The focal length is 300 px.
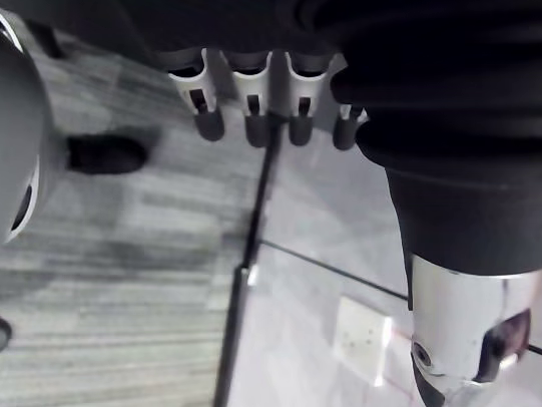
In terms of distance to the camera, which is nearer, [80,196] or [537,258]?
[537,258]

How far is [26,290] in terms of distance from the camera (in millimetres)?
566

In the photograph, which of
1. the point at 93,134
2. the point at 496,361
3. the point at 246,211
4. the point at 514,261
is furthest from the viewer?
the point at 246,211

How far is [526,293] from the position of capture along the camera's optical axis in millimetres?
74

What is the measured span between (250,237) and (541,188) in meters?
0.721

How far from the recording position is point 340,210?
49.4 centimetres

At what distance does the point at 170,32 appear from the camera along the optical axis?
79 millimetres

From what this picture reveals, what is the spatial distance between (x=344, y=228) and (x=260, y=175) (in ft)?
1.127

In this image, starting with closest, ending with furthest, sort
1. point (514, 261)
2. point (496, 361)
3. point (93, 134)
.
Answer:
point (514, 261) → point (496, 361) → point (93, 134)

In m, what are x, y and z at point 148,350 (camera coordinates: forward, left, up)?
(0.694, 0.275, -0.331)

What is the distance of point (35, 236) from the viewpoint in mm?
558

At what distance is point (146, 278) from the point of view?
2.195 feet

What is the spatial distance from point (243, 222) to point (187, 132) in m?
0.250

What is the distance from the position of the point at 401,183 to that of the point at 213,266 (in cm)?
70.8

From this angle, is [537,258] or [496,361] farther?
[496,361]

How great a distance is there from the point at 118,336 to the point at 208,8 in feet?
2.435

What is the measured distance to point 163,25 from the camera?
7.8cm

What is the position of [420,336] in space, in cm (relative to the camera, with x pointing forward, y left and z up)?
(10.2, -5.1, -4.5)

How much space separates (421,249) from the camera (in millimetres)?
78

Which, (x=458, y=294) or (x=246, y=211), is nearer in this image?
(x=458, y=294)

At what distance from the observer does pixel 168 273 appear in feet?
2.269

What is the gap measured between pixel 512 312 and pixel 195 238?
678 millimetres

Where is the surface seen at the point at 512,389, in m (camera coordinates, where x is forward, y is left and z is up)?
(0.255, -0.209, -0.161)
